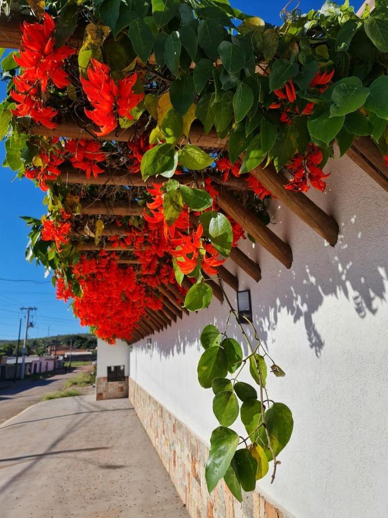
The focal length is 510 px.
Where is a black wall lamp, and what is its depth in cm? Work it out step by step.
Position in the image: (244, 306)
Endpoints: (244, 289), (245, 323)
Size in pixels = √((245 − 244)² + (323 − 289)²) = 34 px
Physical size ≈ 28.6 cm
Distance = focal length × physical size / size in pixels = 510 × 28.6 / 34 = 429.0 cm
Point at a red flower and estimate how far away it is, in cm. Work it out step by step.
Position in the image: (108, 96)
Endpoints: (93, 58), (116, 126)
Size in pixels = √((116 − 93)² + (126 − 58)²) = 72 px
Physical size ≈ 24.9 cm
Distance = focal length × physical size / size in pixels = 510 × 24.9 / 72 = 176.4 cm
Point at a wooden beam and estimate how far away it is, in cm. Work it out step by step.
Position in the image: (123, 133)
Endpoints: (23, 128), (227, 138)
Size in pixels = √((227 − 23)² + (138 − 128)²) = 204 px
Physical size ≈ 108.9 cm
Distance = focal length × physical size / size in pixels = 510 × 108.9 / 204 = 272.2 cm
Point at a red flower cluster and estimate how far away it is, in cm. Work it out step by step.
Position in the image: (39, 70)
Endpoints: (34, 120), (46, 12)
Size in pixels = √((46 − 34)² + (120 − 12)²) = 109 px
Physical size ≈ 39.3 cm
Distance = focal length × physical size / size in pixels = 510 × 39.3 / 109 = 183.9 cm
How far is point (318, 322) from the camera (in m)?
3.222
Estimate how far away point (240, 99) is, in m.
1.723
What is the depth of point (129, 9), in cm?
171.6
